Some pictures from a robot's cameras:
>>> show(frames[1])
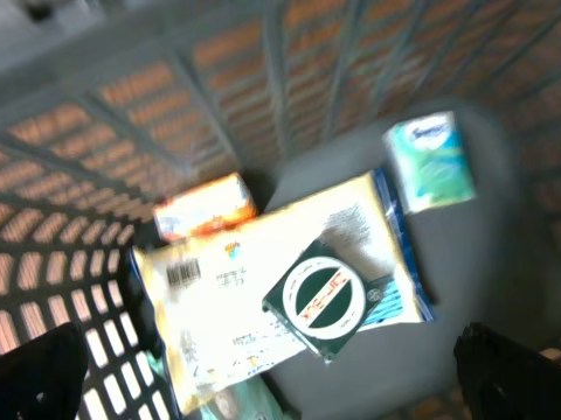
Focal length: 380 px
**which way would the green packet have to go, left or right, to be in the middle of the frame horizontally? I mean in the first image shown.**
Left.

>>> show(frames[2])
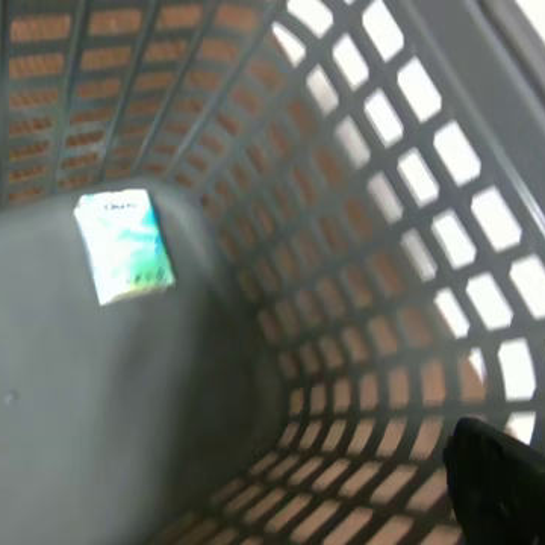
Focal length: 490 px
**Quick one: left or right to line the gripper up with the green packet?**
Left.

